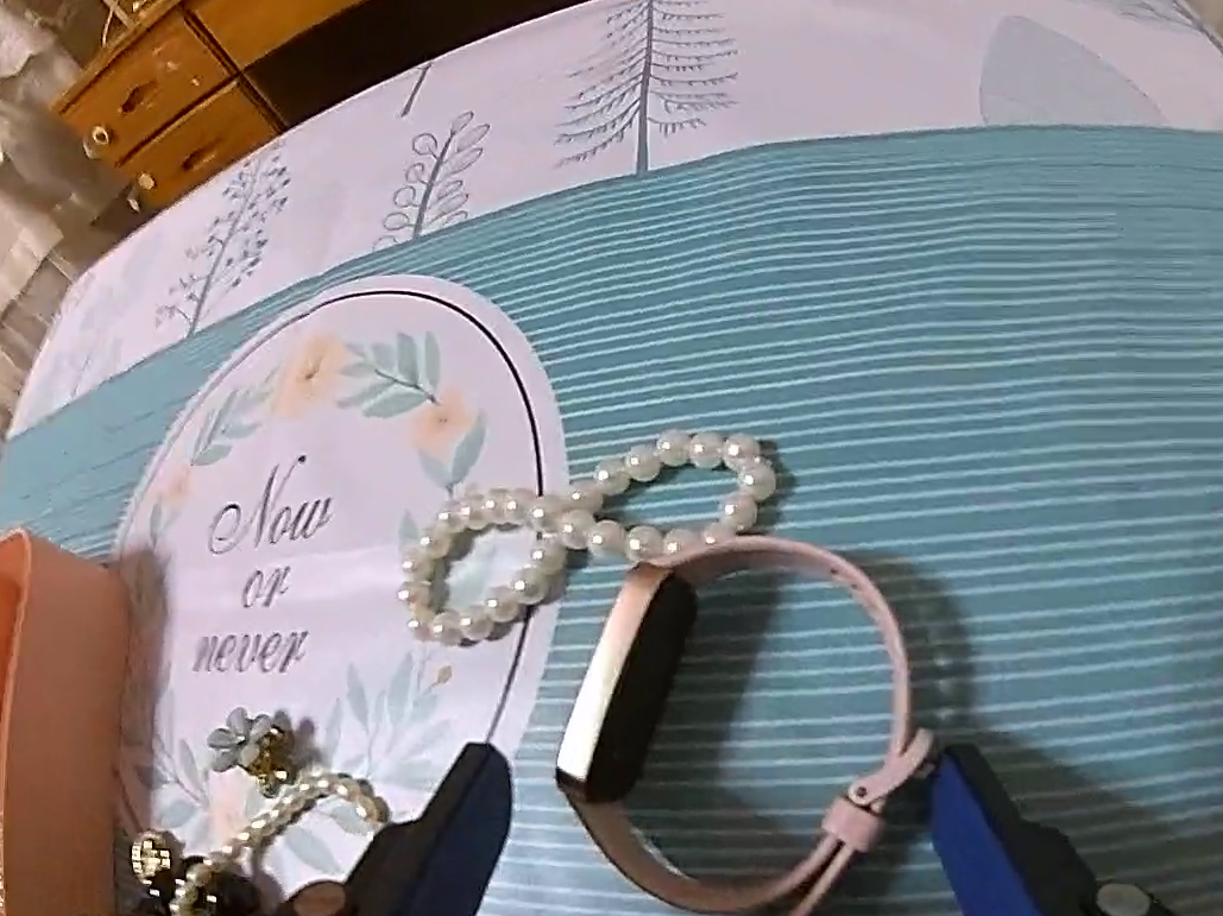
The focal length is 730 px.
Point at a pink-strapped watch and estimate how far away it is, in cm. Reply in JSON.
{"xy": [641, 646], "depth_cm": 12.2}
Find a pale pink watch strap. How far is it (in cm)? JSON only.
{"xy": [851, 823], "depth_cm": 10.7}
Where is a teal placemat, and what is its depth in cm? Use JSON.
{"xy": [1116, 399], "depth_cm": 13.6}
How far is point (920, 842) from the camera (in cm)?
11.9
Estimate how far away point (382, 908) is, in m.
0.070
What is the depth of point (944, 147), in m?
0.169
